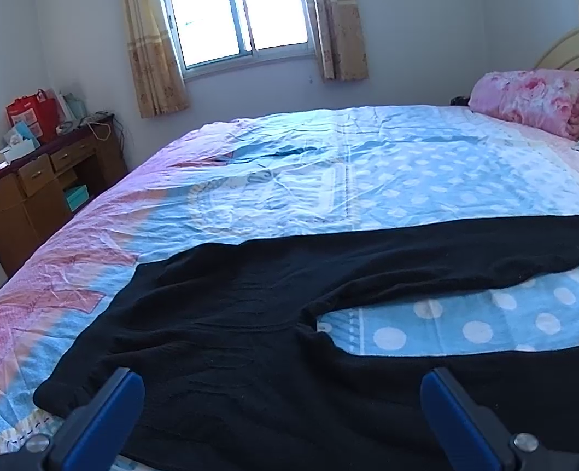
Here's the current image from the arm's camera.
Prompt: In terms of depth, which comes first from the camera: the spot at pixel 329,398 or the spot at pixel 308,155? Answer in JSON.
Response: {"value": "spot at pixel 329,398"}

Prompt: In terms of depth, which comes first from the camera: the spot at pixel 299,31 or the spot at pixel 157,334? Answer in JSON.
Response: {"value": "spot at pixel 157,334"}

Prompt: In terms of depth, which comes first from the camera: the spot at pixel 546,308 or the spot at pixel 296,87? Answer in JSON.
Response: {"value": "spot at pixel 546,308"}

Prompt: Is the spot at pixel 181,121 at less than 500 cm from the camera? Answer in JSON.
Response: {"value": true}

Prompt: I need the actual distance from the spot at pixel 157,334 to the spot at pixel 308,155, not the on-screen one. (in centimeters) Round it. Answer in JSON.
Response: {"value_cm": 61}

